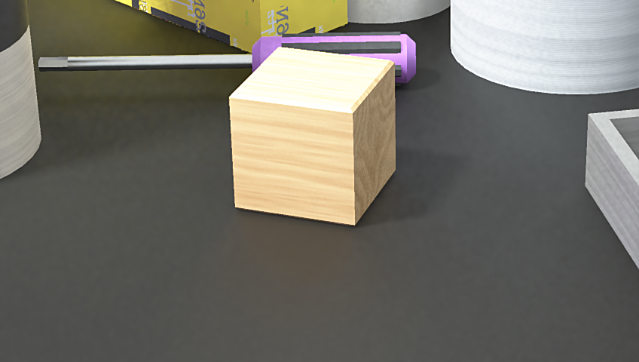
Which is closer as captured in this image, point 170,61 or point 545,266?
point 545,266

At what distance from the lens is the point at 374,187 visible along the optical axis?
0.541 m

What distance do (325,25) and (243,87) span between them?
13.7 cm

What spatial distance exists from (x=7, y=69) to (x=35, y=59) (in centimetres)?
9.4

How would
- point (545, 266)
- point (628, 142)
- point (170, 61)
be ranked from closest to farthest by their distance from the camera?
point (545, 266)
point (628, 142)
point (170, 61)

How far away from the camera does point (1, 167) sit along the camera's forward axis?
0.563m

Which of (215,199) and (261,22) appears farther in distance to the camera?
(261,22)

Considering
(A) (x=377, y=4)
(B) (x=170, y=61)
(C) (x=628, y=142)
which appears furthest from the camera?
(A) (x=377, y=4)

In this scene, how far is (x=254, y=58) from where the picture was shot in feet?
2.007

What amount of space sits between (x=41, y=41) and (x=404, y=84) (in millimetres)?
138

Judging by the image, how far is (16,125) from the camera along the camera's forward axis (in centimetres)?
56.4

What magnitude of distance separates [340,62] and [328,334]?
10.0cm

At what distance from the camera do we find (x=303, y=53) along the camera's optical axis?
21.61 inches

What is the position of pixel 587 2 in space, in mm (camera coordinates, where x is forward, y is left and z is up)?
(593, -87, 58)

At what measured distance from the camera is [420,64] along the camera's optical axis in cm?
63.4

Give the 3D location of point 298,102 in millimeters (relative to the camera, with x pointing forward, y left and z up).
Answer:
(518, 6, 22)

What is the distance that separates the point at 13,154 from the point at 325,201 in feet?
0.343

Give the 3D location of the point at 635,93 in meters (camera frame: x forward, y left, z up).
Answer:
(0.608, -0.105, 0.029)

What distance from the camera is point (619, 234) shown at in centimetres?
51.8

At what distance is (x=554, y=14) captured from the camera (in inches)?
23.48

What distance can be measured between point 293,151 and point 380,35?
102 mm

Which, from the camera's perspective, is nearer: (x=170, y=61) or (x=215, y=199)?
(x=215, y=199)

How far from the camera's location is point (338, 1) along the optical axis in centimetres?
66.0
